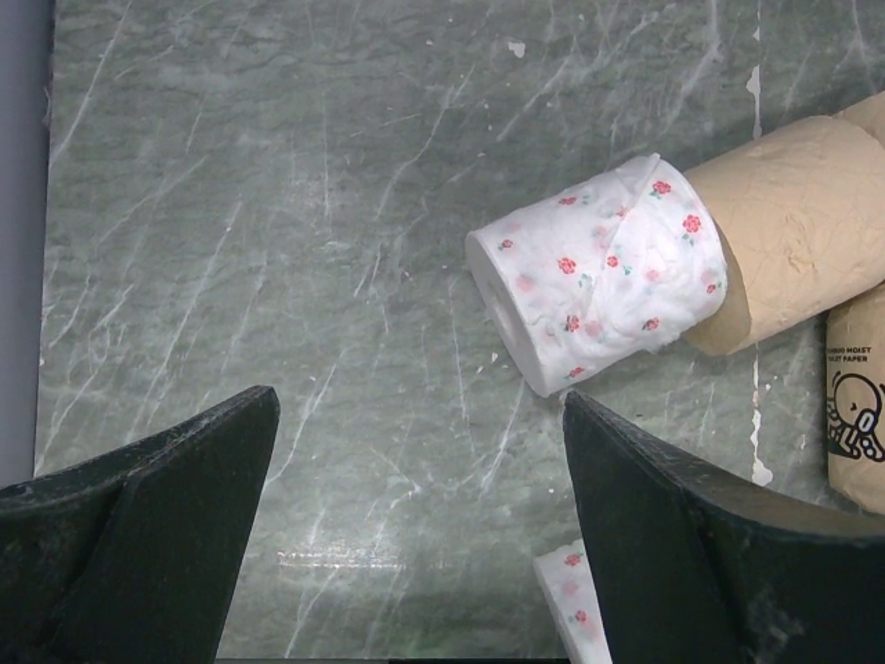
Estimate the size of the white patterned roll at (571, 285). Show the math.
Physical size ≈ 13.5 cm
Edge pixels: (495, 320), (712, 223)
Size in the image = √((712 − 495)² + (320 − 223)²) = 238 px
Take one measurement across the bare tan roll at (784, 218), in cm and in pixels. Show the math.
Physical size ≈ 12.1 cm
Edge pixels: (784, 127), (784, 329)
Size in the image = 329 − 127 = 202 px
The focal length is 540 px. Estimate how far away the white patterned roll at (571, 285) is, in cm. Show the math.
Distance = focal length × physical size / size in the image = 540 × 13.5 / 238 = 30.6 cm
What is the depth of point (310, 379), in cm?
37.3
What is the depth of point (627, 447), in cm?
10.2
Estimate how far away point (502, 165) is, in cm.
38.4
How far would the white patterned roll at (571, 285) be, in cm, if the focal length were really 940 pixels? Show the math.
Distance = focal length × physical size / size in the image = 940 × 13.5 / 238 = 53.3 cm
